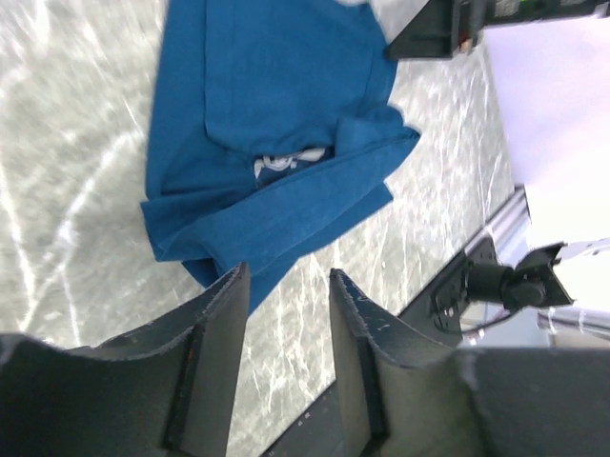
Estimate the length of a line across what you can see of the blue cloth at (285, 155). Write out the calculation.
True size ≈ 22.2 cm
Opposite edges: (149, 142), (398, 166)
Size in the image = √((398 − 149)² + (166 − 142)²) = 250 px
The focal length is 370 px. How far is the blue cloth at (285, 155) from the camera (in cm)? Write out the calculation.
Distance = focal length × true size / size in the image = 370 × 22.2 / 250 = 32.9 cm
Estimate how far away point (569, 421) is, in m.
0.029
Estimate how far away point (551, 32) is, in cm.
60.2
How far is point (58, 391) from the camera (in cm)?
4.0
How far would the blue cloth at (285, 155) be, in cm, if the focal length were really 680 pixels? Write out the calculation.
Distance = focal length × true size / size in the image = 680 × 22.2 / 250 = 60.4 cm
